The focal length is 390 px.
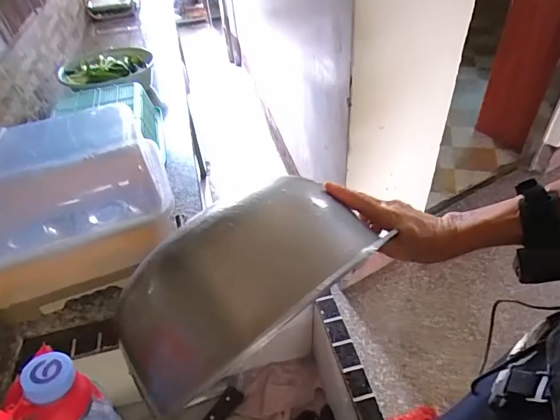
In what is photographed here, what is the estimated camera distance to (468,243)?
431 mm

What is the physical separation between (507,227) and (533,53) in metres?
1.346

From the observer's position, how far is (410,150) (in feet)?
3.841

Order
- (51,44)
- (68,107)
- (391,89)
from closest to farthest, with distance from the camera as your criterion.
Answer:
(68,107), (391,89), (51,44)

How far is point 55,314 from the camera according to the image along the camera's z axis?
64.6 centimetres

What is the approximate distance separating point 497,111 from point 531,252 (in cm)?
158.3

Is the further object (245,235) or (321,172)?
(321,172)

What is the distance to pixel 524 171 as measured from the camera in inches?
61.83

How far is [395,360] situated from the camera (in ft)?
4.046

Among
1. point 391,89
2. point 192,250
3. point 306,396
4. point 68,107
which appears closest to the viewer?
point 192,250

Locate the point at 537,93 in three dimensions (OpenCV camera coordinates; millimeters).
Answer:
(1067, -483, 1625)

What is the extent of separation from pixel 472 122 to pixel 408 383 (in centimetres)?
140.3

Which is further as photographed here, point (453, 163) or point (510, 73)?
point (453, 163)

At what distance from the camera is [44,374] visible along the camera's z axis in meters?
0.264

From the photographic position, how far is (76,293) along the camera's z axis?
25.15 inches

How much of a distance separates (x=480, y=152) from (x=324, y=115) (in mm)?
951

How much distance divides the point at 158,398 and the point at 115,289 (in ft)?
1.136

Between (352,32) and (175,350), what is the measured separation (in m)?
0.768

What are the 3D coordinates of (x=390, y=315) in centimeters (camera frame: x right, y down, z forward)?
(38.3, 36.5, 135.6)

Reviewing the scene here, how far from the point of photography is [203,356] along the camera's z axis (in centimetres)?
37.3

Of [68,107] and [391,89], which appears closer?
[68,107]

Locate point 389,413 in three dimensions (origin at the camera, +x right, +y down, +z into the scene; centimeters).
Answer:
(31.6, 58.6, 112.6)

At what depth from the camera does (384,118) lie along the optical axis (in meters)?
1.046
